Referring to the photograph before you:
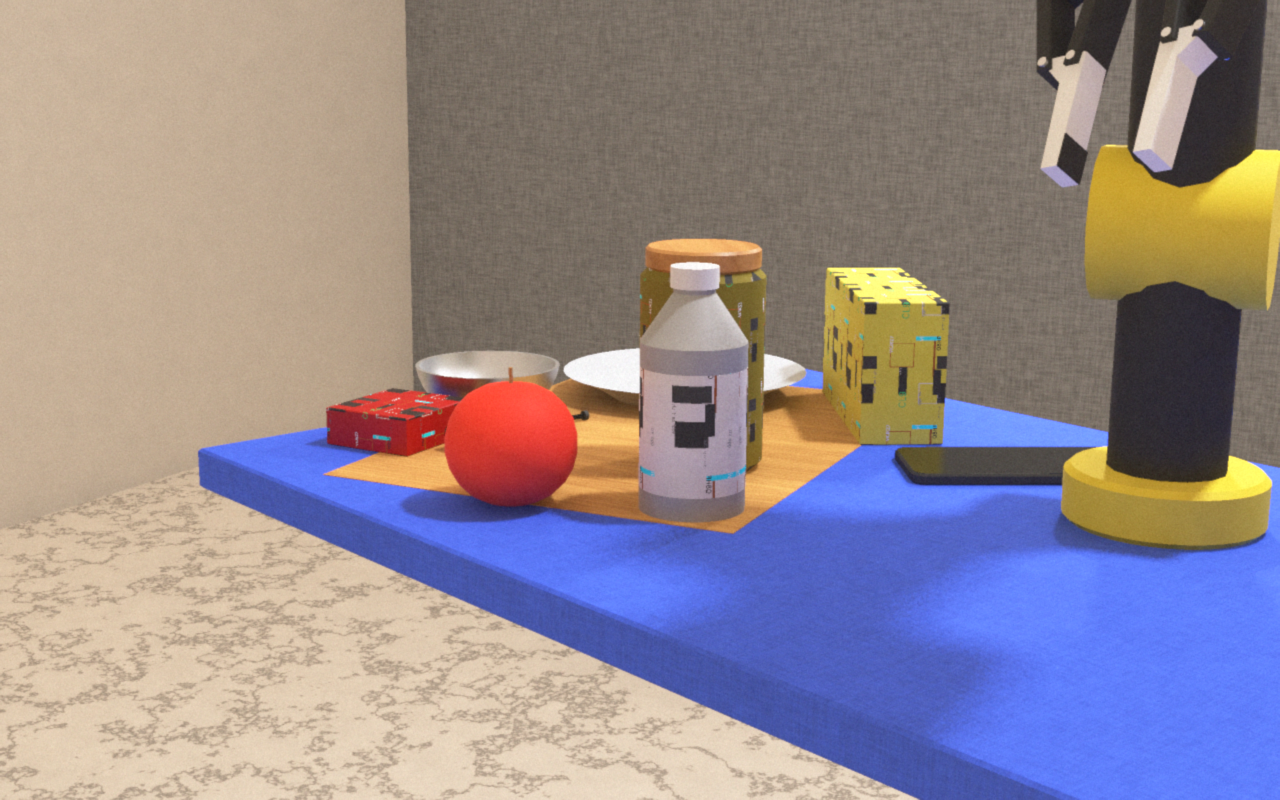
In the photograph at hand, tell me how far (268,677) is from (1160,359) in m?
2.53

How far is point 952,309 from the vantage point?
15.518 ft

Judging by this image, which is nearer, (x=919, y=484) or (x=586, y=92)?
(x=919, y=484)

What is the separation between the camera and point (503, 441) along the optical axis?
40.04 inches

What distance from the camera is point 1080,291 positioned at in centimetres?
455.0

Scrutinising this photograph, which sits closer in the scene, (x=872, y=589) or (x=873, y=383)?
(x=872, y=589)

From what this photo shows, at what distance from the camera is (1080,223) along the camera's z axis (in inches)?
177.79

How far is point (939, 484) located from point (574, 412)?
32.7 cm

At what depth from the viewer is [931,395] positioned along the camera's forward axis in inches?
47.90

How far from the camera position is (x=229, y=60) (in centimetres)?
470.9

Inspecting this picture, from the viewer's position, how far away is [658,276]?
110.9 cm

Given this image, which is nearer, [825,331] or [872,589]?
[872,589]

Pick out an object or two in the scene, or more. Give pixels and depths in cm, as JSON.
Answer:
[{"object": "phone", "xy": [985, 465], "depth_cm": 113.7}, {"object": "box", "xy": [885, 355], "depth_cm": 120.9}]

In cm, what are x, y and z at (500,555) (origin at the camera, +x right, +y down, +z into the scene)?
(-8.0, 8.9, 96.1)

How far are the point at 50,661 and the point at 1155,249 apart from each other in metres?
2.82

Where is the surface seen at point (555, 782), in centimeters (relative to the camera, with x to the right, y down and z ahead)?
(-14.1, 63.8, 278.9)

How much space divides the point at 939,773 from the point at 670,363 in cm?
36.5

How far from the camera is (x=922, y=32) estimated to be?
4.62 metres
